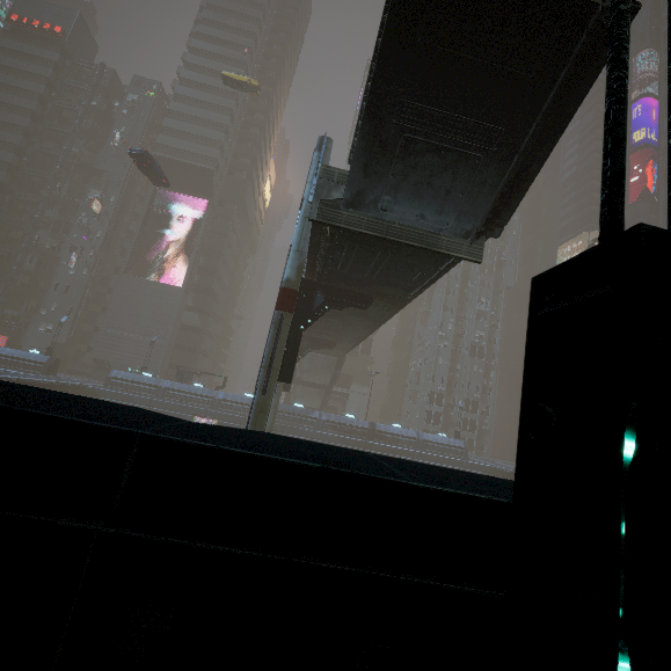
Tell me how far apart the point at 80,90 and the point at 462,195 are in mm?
74604

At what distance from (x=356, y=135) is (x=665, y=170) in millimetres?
89753

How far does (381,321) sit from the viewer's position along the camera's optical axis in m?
22.4

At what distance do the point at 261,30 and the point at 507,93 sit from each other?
73.0 m

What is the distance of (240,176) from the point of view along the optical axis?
62.1 m

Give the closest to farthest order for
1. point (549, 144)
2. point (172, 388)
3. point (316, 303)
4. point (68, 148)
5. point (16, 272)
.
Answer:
1. point (549, 144)
2. point (316, 303)
3. point (172, 388)
4. point (16, 272)
5. point (68, 148)

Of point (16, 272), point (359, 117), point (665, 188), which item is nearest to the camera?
point (359, 117)

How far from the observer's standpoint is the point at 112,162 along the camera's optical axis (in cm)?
5779

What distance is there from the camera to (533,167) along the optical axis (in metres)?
10.0

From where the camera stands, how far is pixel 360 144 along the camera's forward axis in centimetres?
989

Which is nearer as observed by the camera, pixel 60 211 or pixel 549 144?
pixel 549 144

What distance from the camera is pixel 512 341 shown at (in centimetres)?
7658

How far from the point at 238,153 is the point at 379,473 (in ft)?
232

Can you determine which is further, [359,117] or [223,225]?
[223,225]

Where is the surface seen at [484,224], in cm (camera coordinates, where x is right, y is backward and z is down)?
(455, -1109, -336)

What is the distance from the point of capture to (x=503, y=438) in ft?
249

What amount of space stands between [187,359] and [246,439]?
2264 inches

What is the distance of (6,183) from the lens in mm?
53024

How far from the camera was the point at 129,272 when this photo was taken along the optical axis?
57.1 meters

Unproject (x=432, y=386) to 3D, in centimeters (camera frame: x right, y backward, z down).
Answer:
(1571, -5934, 819)

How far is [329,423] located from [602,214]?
42879 millimetres

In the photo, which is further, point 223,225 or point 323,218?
point 223,225

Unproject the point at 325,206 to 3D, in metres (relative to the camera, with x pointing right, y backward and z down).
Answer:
(-0.30, -11.23, -3.92)
